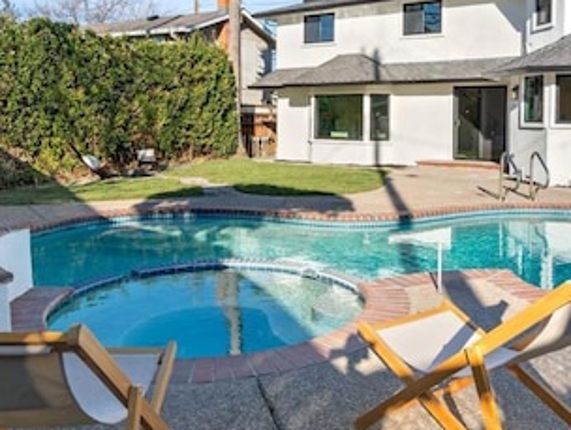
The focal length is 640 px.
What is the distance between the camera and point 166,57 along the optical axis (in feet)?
62.5

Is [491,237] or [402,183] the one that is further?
[402,183]

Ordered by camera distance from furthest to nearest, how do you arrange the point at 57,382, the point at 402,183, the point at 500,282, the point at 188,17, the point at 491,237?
the point at 188,17, the point at 402,183, the point at 491,237, the point at 500,282, the point at 57,382

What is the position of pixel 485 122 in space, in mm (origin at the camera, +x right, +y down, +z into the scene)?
(6145, -2839, 18894)

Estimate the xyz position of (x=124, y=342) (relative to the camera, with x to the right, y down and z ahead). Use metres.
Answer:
(-1.44, 1.14, 6.02)

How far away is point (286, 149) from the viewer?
22.4 meters

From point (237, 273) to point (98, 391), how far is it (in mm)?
5565

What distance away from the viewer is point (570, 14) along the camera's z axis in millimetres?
15169

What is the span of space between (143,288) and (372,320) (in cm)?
330

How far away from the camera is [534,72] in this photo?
1416 cm

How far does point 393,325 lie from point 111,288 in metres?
4.97

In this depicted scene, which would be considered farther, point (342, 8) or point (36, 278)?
point (342, 8)

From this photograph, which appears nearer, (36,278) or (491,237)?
(36,278)

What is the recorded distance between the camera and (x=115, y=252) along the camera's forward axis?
935cm

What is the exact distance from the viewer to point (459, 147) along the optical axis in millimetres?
19173

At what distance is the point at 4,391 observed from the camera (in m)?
2.10

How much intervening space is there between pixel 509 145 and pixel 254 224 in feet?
31.5

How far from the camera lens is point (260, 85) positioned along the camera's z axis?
2163 centimetres

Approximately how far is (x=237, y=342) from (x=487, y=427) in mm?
3688

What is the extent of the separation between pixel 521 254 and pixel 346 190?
5204 millimetres

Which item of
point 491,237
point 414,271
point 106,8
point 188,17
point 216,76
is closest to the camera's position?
point 414,271

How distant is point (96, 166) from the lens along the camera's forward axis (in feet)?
55.3

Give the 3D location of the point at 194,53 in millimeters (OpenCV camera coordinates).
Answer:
(-2829, -5110, 19813)
